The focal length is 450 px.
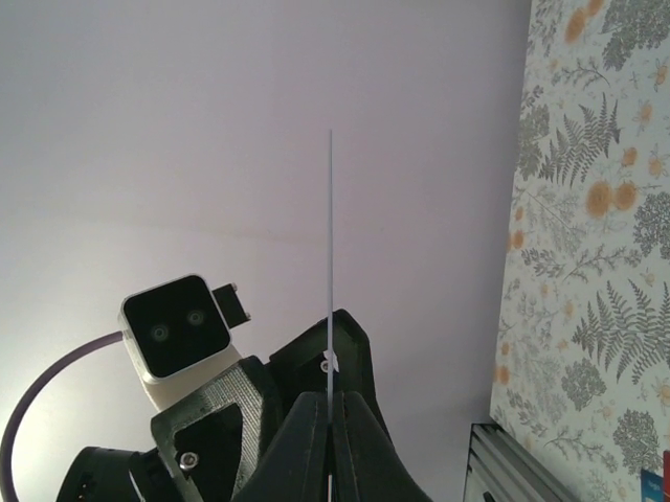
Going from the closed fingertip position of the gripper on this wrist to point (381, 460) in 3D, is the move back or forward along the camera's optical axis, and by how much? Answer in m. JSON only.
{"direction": "back", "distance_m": 0.032}

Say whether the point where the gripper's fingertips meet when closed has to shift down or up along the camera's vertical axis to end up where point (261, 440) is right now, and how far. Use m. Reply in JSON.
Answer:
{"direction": "down", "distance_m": 0.022}

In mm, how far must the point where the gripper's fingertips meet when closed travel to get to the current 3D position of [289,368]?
103

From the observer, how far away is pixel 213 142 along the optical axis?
688mm

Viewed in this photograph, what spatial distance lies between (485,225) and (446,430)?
0.348 m

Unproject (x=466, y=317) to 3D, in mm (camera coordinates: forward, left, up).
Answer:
(742, -216, -109)

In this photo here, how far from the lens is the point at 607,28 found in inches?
19.91

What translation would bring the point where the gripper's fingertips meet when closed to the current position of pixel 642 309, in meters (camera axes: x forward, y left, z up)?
(0.327, -0.288, -0.020)

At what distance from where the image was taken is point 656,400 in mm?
396

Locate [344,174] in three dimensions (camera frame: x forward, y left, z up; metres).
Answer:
(0.712, -0.015, 0.121)

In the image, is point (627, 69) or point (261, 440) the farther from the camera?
point (627, 69)

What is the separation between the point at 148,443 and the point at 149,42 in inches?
24.33

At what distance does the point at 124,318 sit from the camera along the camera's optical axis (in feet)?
0.671

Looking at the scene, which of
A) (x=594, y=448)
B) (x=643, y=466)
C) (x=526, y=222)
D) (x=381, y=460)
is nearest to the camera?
(x=381, y=460)

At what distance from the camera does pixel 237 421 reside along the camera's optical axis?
16.9 centimetres

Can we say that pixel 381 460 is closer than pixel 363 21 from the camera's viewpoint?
Yes

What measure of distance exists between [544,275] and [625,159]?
181mm

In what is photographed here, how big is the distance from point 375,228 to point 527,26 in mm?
407

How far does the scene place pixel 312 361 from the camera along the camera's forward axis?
191 millimetres

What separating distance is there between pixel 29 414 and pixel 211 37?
0.643m

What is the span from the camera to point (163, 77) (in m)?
0.674

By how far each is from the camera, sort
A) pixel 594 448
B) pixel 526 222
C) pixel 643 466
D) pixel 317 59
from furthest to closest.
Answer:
1. pixel 317 59
2. pixel 526 222
3. pixel 594 448
4. pixel 643 466

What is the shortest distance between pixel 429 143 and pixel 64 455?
75.5 cm

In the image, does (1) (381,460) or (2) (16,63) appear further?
(2) (16,63)

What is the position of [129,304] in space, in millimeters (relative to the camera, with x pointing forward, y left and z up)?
(206, 96, -25)

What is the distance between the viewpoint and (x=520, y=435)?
0.613 m

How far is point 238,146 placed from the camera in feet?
2.271
